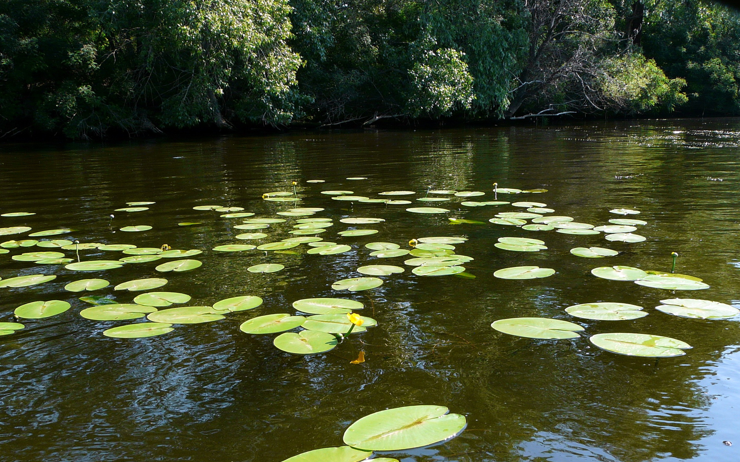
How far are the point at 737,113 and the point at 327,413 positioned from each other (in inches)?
1132

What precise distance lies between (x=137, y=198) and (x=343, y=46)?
14192mm

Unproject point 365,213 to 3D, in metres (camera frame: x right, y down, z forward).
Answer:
(-0.04, -0.16, 5.04)

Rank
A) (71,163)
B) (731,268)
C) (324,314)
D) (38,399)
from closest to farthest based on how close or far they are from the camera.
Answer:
1. (38,399)
2. (324,314)
3. (731,268)
4. (71,163)

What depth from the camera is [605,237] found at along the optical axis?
154 inches

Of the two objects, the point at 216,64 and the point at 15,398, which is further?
the point at 216,64

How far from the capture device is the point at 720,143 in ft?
38.8

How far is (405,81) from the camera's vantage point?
1843 centimetres

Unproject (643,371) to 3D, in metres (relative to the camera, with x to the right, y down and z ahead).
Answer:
(1.00, 0.51, 2.08)

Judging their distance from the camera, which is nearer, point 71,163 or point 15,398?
point 15,398

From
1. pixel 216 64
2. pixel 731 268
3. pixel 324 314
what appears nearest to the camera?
pixel 324 314

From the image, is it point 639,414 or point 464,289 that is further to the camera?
point 464,289

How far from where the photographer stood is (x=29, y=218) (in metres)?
5.17

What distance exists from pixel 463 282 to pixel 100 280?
2013 millimetres

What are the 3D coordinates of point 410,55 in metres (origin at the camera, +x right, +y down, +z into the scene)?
(1.25, -5.39, 17.41)

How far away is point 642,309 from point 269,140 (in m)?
13.3

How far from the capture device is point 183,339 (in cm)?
244

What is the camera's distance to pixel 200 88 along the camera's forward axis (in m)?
14.5

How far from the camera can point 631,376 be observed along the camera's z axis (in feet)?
6.72

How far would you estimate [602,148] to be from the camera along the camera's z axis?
36.7 feet

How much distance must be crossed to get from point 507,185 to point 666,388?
15.9 ft

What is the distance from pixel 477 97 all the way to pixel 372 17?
15.5 feet

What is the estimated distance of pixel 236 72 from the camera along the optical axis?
15127 mm
